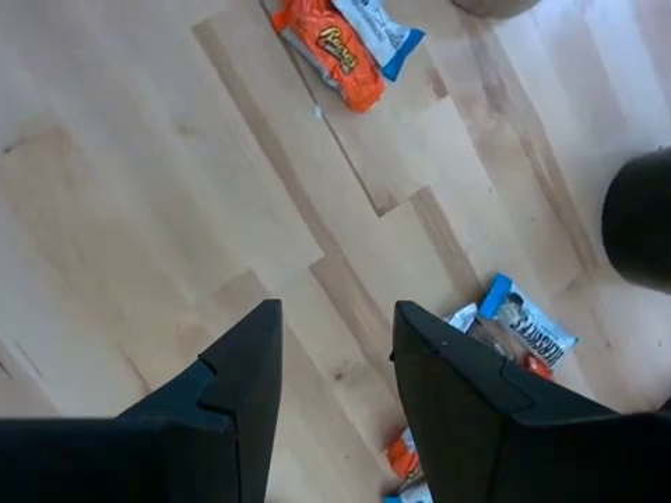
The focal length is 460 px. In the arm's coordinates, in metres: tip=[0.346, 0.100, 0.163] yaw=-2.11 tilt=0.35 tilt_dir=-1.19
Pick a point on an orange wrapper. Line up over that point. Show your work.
Orange wrapper: pixel (312, 25)
Spot straight below the gripper: (261, 255)
Gap right in the image ~ 0.028 m
Gap up in the image ~ 0.134 m
Image right, in the arm's axes = (cos(yaw), sin(yaw)) = (cos(-2.11), sin(-2.11)) = (-0.513, -0.858)
Image up, in the arm's axes = (-sin(yaw), cos(yaw)) = (0.858, -0.513)
Move = gap right * image right + gap up * image up = 0.028 * (-0.513, -0.858) + 0.134 * (0.858, -0.513) = (0.101, -0.093) m
New position = tip + move = (0.346, 0.100) + (0.101, -0.093) = (0.447, 0.007) m
Distance to move = sqrt(0.101**2 + (-0.093)**2) = 0.137 m
Lined up before the move (within 0.02 m)? 0.137 >= 0.02, so no
